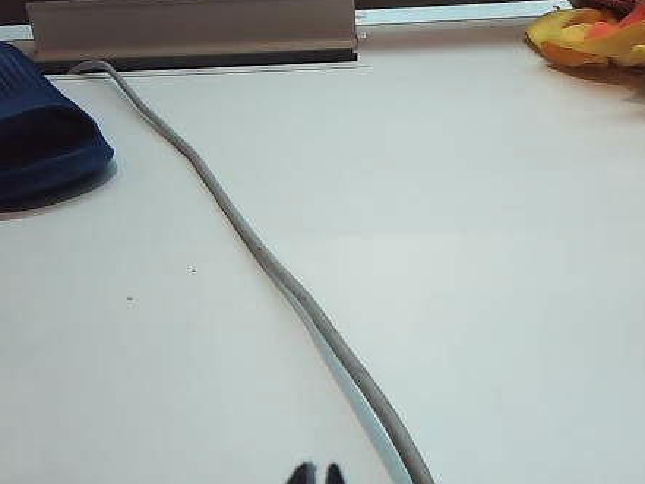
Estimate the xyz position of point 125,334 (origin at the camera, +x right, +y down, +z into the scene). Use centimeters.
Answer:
(-10.0, 4.7, 35.3)

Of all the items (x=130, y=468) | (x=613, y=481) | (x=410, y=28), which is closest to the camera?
(x=613, y=481)

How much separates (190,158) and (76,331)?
0.20 metres

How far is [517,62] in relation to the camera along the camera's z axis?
659 mm

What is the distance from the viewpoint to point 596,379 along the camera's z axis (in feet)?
0.97

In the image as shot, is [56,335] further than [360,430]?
Yes

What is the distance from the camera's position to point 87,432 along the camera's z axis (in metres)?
0.30

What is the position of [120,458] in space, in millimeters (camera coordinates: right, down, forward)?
(-82, 88, 286)

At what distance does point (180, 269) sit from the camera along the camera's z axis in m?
0.40

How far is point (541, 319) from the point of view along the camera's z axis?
0.33 meters

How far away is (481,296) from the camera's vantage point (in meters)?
0.35

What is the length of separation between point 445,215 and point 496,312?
0.10 m

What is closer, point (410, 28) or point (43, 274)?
point (43, 274)

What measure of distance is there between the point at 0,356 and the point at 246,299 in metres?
0.12

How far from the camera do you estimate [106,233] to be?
0.44 meters

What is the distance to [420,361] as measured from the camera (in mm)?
314

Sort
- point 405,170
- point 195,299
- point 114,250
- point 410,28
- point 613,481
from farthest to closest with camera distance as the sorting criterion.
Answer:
point 410,28 > point 405,170 > point 114,250 > point 195,299 > point 613,481

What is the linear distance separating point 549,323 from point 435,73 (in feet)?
1.26

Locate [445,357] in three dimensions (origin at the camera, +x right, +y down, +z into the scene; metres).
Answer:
(0.059, 0.055, 0.316)

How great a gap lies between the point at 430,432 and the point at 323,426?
4.5 centimetres

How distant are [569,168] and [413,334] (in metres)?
0.21

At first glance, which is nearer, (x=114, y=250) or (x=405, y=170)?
(x=114, y=250)

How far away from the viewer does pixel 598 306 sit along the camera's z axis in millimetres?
336
